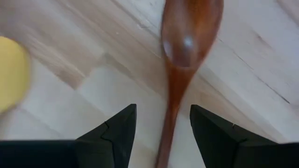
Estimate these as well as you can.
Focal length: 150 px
**Question:** Find the left/right offset of the handle at column 167, row 128 relative to the tips of the gripper.
**Answer:** 0.2 inches to the right

**Question:** Lateral shift needed to align the end effector with the brown wooden spoon at column 189, row 32?
**Answer:** 0.8 inches to the right

**Question:** How far is the handle at column 167, row 128 displaced vertically from the end effector's aim, in the end effector frame?
**Answer:** 1.0 inches down

**Question:** What's the distance to the brown wooden spoon at column 189, row 32 from the camera position?
**Answer:** 4.5 inches

**Question:** If I want the jaws centered on the brown wooden spoon at column 189, row 32 vertically in the wrist view, how far up or down do I go?
**Answer:** 2.1 inches up

**Question:** What's the camera's distance to the handle at column 167, row 128?
**Answer:** 5.2 inches

